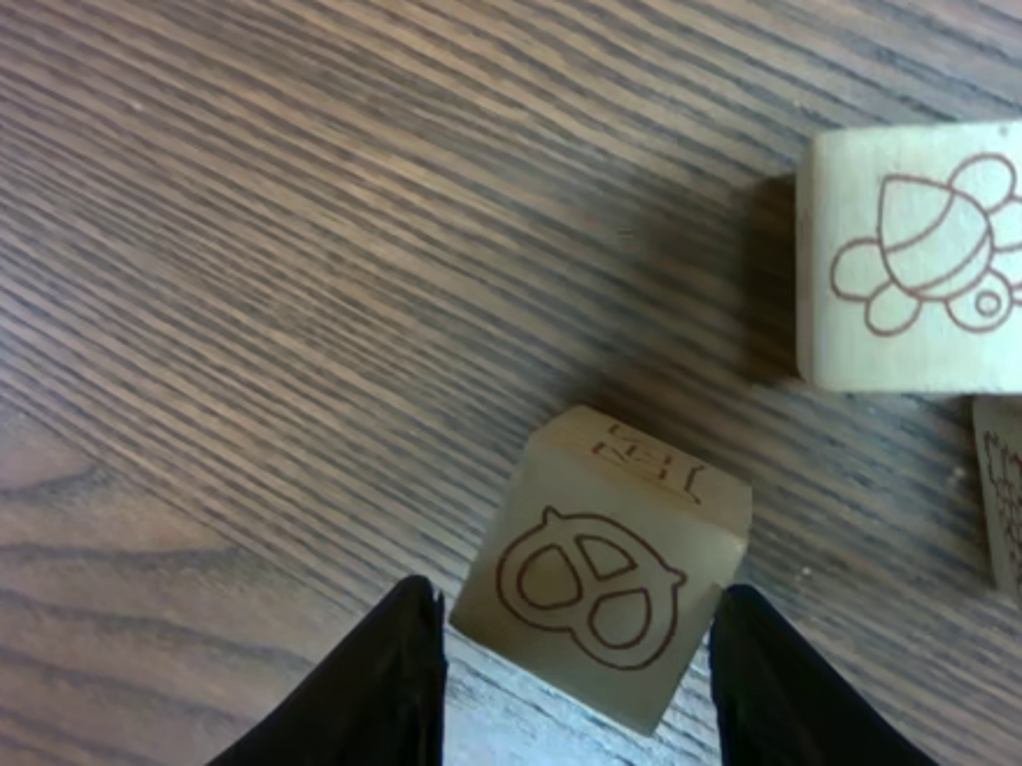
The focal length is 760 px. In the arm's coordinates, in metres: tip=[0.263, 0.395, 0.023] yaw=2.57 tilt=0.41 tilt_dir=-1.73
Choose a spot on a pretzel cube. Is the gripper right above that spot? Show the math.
Pretzel cube: pixel (601, 569)
Spot straight below the gripper: (594, 620)
Offset right in the image ~ 0.001 m
Offset up in the image ~ 0.009 m
Image right, in the arm's axes = (cos(yaw), sin(yaw)) = (cos(2.57), sin(2.57)) = (-0.841, 0.541)
Image up, in the arm's axes = (-sin(yaw), cos(yaw)) = (-0.541, -0.841)
Move = offset right * image right + offset up * image up = 0.001 * (-0.841, 0.541) + 0.009 * (-0.541, -0.841) = (-0.006, -0.007) m
Goal = tip + move = (0.263, 0.395) + (-0.006, -0.007) = (0.257, 0.388) m
Distance to move = sqrt((-0.006)**2 + (-0.007)**2) = 0.009 m
Lined up (within 0.02 m)? 0.009 < 0.02, so yes
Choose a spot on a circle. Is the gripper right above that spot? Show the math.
Circle: pixel (990, 306)
Spot straight below the gripper: (594, 620)
Offset right in the image ~ 0.044 m
Offset up in the image ~ 0.040 m
Image right, in the arm's axes = (cos(yaw), sin(yaw)) = (cos(2.57), sin(2.57)) = (-0.841, 0.541)
Image up, in the arm's axes = (-sin(yaw), cos(yaw)) = (-0.541, -0.841)
Move = offset right * image right + offset up * image up = 0.044 * (-0.841, 0.541) + 0.040 * (-0.541, -0.841) = (-0.059, -0.010) m
Goal = tip + move = (0.263, 0.395) + (-0.059, -0.010) = (0.204, 0.385) m
Distance to move = sqrt((-0.059)**2 + (-0.010)**2) = 0.060 m
Lined up (within 0.02 m)? 0.060 >= 0.02, so no
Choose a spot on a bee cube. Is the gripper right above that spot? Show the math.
Bee cube: pixel (946, 206)
Spot straight below the gripper: (594, 620)
Offset right in the image ~ 0.039 m
Offset up in the image ~ 0.052 m
Image right, in the arm's axes = (cos(yaw), sin(yaw)) = (cos(2.57), sin(2.57)) = (-0.841, 0.541)
Image up, in the arm's axes = (-sin(yaw), cos(yaw)) = (-0.541, -0.841)
Move = offset right * image right + offset up * image up = 0.039 * (-0.841, 0.541) + 0.052 * (-0.541, -0.841) = (-0.061, -0.023) m
Goal = tip + move = (0.263, 0.395) + (-0.061, -0.023) = (0.202, 0.372) m
Distance to move = sqrt((-0.061)**2 + (-0.023)**2) = 0.065 m
Lined up (within 0.02 m)? 0.065 >= 0.02, so no
